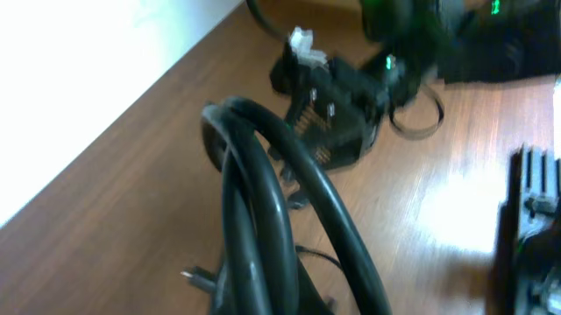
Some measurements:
Query: Does the spot at pixel (411, 236) fall at a range of less than 500 millimetres from the camera? Return a boolean.
Result: True
Query: Depth reading at the spot at pixel (484, 276)?
Result: 395 millimetres
Query: What depth would a depth sensor at the camera report for the spot at pixel (394, 279)?
Result: 399 millimetres
Query: I'd like the distance from the camera to the spot at pixel (372, 178).
Result: 492 millimetres
Query: In three-dimensional space, how far apart are the spot at pixel (488, 290) and the spot at pixel (394, 279)?
Result: 126 millimetres
Query: how far away is the spot at pixel (273, 104) from the camera in this shot
Result: 602 millimetres
Query: Could you estimate how far the spot at pixel (488, 290) is from the camera?
Result: 385 millimetres
